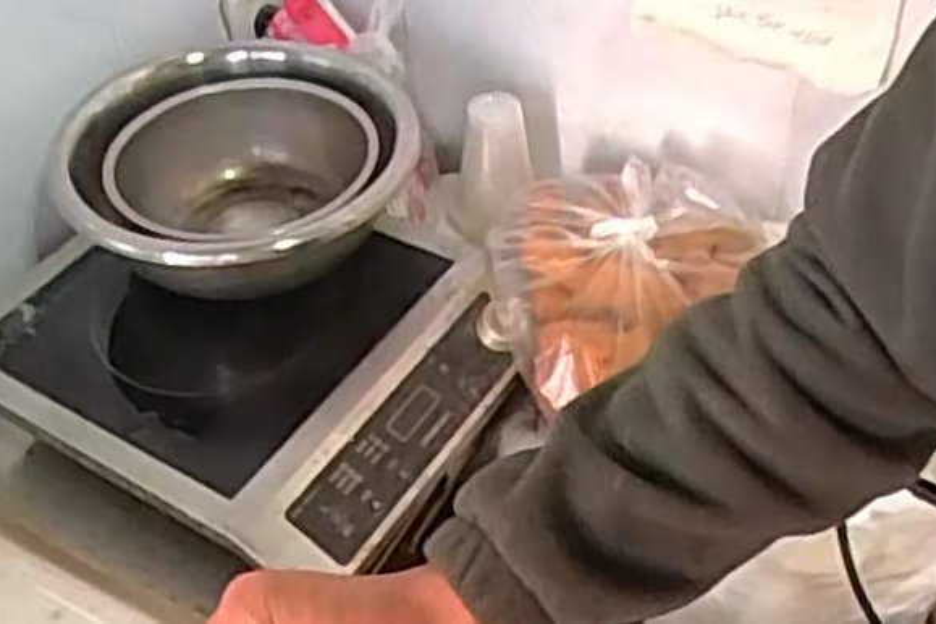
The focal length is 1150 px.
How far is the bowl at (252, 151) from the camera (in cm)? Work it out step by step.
Endpoints: (45, 165), (417, 165)
Actual span ≈ 32.9 cm
Span in the image = 417 − 45 = 372 px
Depth = focal length × actual span / span in the image = 1150 × 32.9 / 372 = 101.7 cm
